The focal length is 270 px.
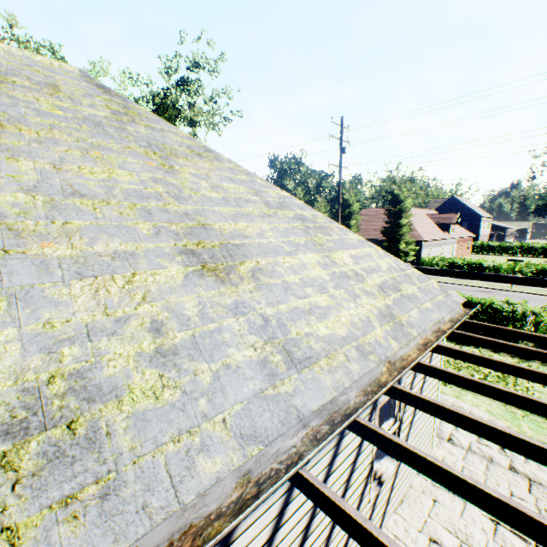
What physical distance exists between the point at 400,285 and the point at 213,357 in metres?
3.74

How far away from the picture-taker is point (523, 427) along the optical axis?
22.5ft

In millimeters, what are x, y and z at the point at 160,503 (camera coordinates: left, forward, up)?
(599, 1447, -1219)

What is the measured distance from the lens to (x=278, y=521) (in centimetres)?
253

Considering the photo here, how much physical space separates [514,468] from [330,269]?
6.09 metres

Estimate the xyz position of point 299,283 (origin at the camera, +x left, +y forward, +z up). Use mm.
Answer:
(-328, 3438, -124)

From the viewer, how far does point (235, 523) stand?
1.51 m

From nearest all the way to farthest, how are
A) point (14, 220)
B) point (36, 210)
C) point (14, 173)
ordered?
point (14, 220), point (36, 210), point (14, 173)

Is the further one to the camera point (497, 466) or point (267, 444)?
point (497, 466)

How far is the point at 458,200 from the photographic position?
5481 centimetres

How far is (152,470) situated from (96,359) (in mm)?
776

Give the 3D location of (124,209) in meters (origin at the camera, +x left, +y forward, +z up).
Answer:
(1.61, 2.95, 0.69)

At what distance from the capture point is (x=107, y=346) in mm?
1887

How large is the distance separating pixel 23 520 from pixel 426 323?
4569 millimetres

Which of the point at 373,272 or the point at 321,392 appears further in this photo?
the point at 373,272

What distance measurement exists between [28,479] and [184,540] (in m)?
0.86

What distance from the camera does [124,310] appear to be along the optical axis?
213 centimetres

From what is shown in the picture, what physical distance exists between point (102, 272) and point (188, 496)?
68.8 inches

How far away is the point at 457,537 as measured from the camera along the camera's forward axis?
4430 mm

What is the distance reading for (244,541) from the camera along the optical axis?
2238 mm

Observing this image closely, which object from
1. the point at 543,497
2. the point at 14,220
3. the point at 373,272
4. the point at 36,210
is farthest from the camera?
the point at 543,497

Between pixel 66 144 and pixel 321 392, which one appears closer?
pixel 321 392

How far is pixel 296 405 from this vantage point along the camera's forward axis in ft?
7.25
